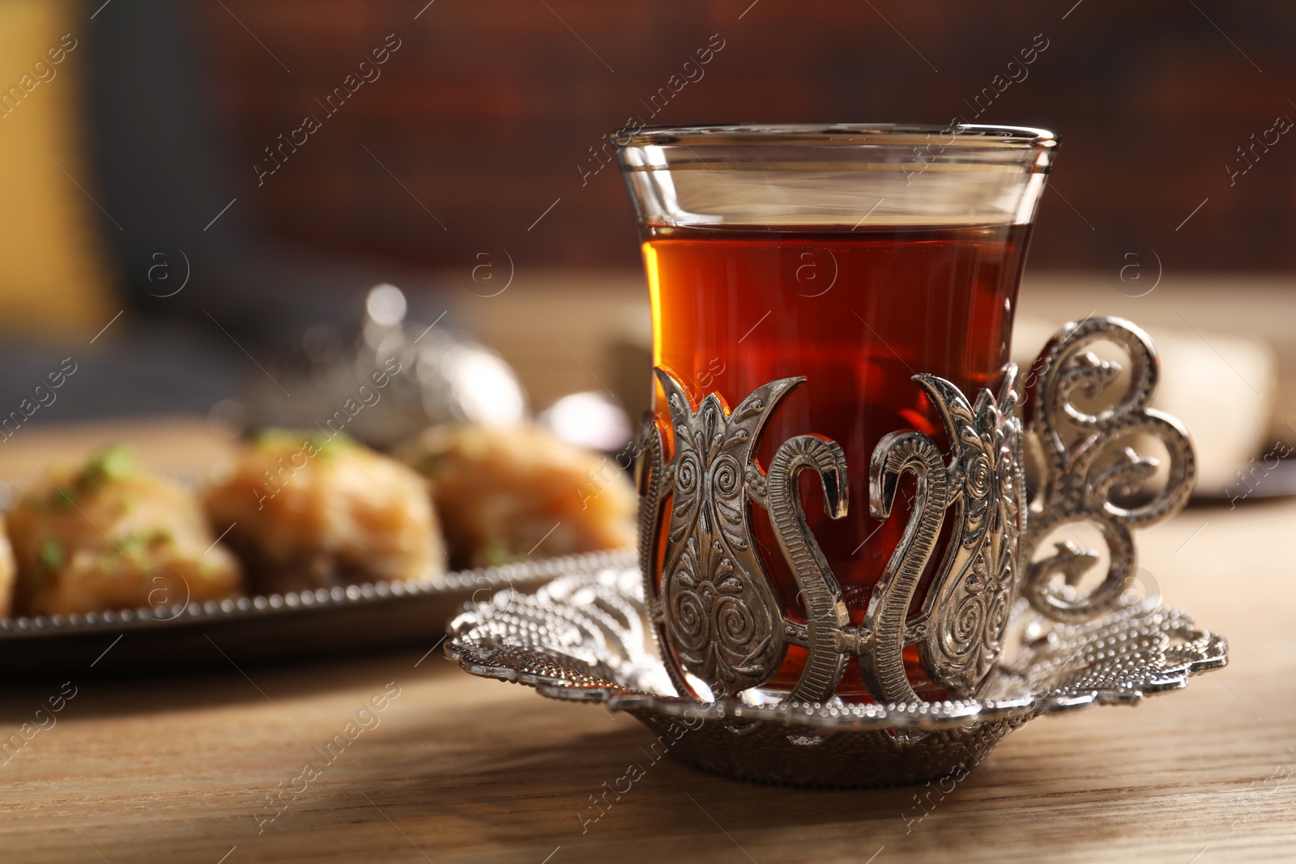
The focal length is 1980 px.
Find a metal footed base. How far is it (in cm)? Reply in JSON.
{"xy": [835, 731], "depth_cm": 25.5}
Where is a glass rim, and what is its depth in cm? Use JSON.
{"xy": [841, 135], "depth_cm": 25.8}
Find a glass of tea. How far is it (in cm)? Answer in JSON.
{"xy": [833, 323], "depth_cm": 27.2}
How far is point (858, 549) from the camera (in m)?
0.272
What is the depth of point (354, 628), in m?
0.328
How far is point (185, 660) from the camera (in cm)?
32.0
